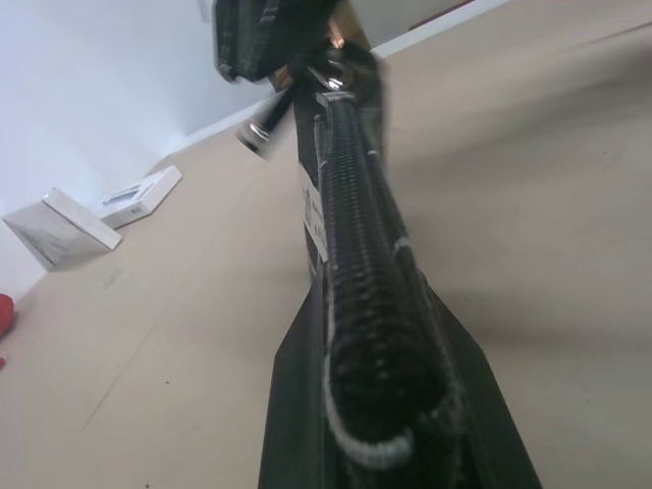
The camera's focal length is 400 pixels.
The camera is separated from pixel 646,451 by 10.9 cm.
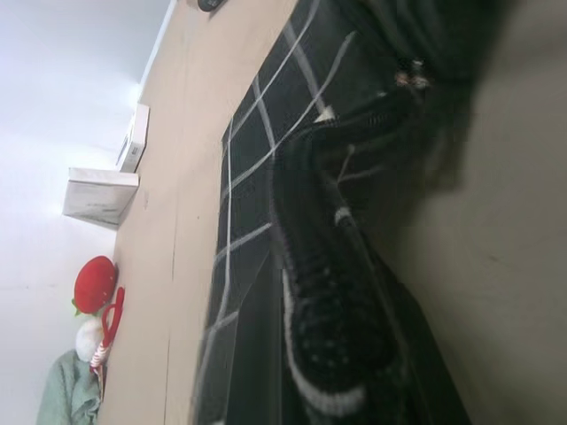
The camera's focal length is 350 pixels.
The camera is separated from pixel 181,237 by 30.3 cm.
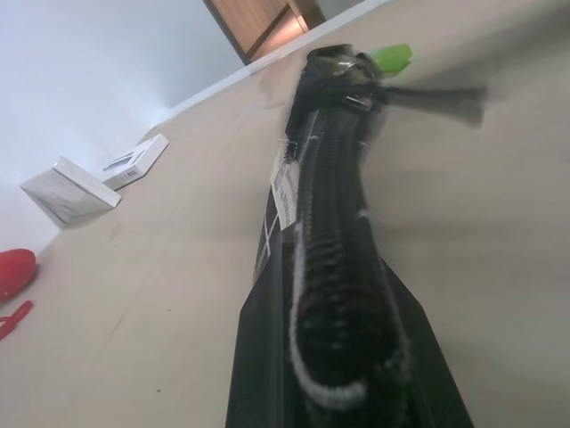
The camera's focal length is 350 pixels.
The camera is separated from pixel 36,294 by 43.5 cm.
